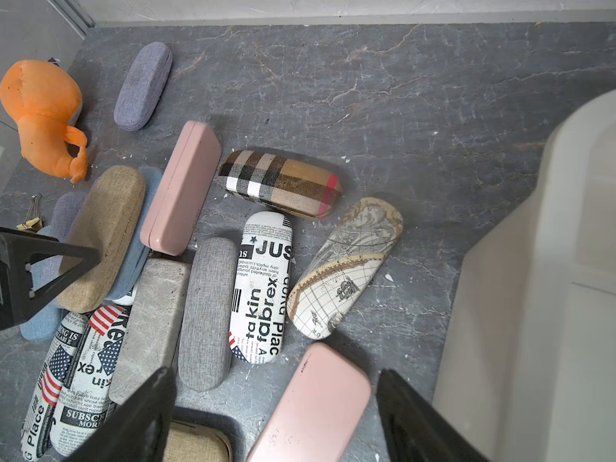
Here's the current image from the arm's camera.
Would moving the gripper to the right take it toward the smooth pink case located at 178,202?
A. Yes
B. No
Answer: B
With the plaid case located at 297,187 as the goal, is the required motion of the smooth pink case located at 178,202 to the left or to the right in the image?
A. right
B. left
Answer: A
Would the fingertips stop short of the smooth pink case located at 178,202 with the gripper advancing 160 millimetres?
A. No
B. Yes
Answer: B
